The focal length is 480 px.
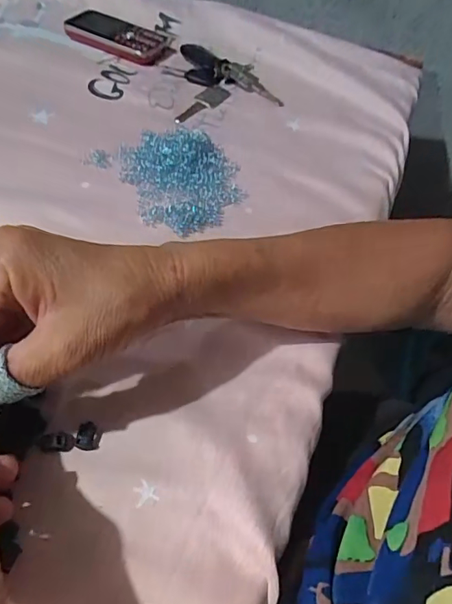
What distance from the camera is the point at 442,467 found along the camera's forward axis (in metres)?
0.208

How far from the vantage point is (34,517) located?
0.242 m

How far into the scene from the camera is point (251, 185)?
422 millimetres

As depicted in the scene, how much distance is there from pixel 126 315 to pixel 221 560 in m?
0.130

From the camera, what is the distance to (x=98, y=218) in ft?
1.276

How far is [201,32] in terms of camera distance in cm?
59.0

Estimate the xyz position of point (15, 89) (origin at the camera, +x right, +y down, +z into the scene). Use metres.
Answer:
(-0.212, -0.212, 0.488)

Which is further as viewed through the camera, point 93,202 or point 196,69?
point 196,69

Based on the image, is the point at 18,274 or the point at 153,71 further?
the point at 153,71

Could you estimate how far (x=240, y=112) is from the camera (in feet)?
1.629

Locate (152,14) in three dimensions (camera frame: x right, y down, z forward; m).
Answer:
(-0.094, -0.359, 0.622)

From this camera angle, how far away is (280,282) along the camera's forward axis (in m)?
0.280

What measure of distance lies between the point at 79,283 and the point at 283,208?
0.778ft

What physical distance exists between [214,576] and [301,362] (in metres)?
0.140

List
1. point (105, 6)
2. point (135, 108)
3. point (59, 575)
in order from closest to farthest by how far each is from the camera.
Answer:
point (59, 575)
point (135, 108)
point (105, 6)

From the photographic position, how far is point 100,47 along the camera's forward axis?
0.555m

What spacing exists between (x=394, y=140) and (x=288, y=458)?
0.347 m

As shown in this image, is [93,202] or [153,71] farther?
[153,71]

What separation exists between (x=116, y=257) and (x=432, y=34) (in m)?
0.641

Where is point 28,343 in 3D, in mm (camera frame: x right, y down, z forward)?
(-93, 20, 223)

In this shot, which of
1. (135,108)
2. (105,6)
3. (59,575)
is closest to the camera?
(59,575)

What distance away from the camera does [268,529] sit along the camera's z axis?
0.241 metres

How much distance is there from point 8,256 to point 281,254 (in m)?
0.144
